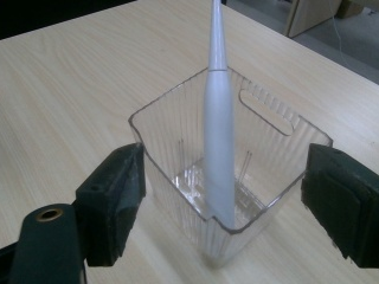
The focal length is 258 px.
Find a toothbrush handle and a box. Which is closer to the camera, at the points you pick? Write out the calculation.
Toothbrush handle: at (220, 135), depth ≈ 19.0 cm
Box: at (172, 113), depth ≈ 21.1 cm
Compare the depths: 19.0 < 21.1
Closer to the camera: toothbrush handle
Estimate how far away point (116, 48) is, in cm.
42.3
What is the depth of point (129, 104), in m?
0.341
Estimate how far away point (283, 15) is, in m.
2.070
